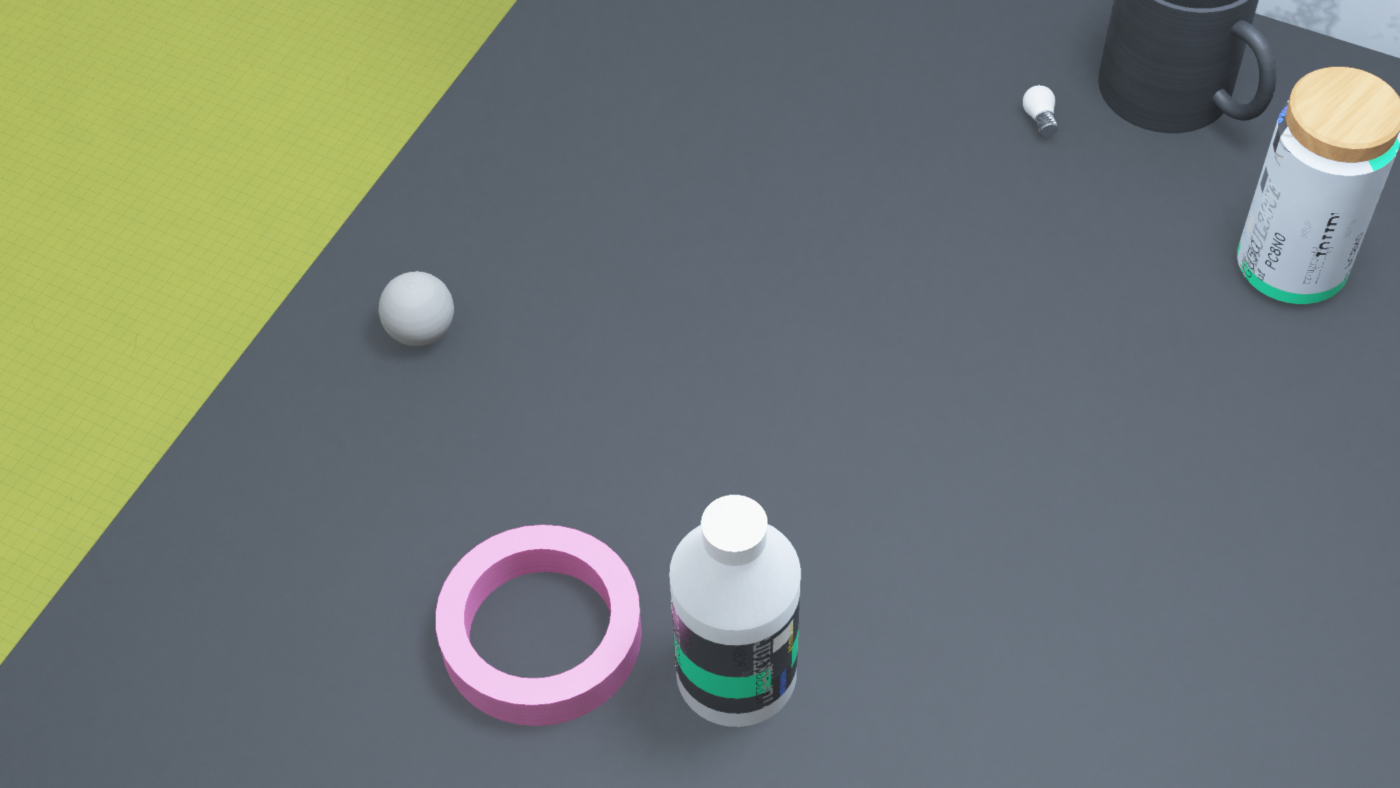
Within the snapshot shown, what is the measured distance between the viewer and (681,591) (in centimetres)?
93.5

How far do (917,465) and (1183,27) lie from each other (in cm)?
30.9

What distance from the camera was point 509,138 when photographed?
4.091 ft

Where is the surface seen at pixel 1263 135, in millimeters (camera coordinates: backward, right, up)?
(-1235, 349, 160)

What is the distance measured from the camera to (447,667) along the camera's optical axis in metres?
1.022

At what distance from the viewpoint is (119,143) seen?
7.154ft

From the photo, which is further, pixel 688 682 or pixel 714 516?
pixel 688 682

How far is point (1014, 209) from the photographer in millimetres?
1205

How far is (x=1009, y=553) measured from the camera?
106.6 cm

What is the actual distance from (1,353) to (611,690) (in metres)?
1.215

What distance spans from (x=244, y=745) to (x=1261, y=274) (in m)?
0.622

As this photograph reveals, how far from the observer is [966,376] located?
1.134 metres

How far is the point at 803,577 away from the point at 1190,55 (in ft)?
1.311

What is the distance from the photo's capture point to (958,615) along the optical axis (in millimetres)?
1045

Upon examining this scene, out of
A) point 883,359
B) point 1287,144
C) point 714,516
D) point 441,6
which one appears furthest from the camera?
point 441,6

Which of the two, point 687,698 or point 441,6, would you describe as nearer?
point 687,698

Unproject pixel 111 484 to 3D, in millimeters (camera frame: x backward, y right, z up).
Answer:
(-1923, -568, -87)
